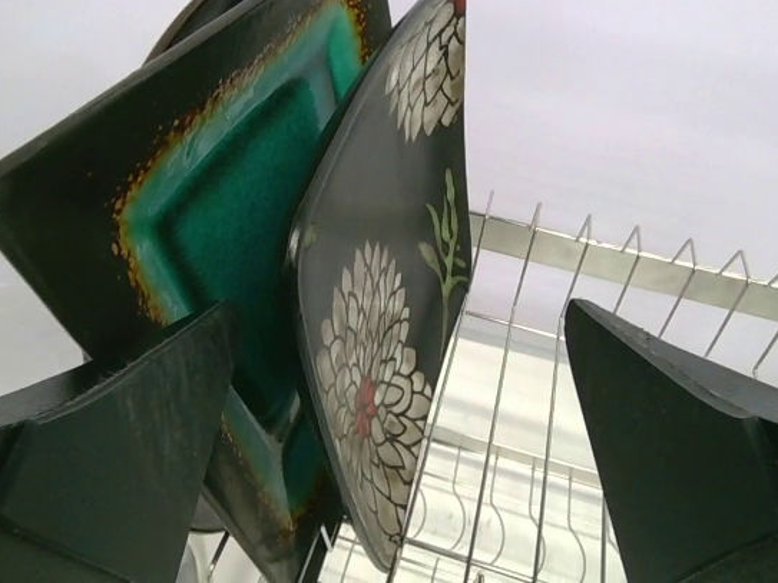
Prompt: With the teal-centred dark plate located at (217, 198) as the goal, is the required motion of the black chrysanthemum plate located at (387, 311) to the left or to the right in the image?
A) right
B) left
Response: B

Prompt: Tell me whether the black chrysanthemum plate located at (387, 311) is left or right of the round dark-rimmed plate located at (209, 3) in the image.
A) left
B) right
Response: B

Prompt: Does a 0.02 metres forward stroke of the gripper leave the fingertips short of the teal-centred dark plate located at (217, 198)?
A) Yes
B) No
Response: A

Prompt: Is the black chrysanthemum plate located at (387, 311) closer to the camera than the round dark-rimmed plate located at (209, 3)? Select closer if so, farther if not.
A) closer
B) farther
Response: B

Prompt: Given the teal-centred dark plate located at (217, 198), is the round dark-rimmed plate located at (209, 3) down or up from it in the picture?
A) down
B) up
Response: B

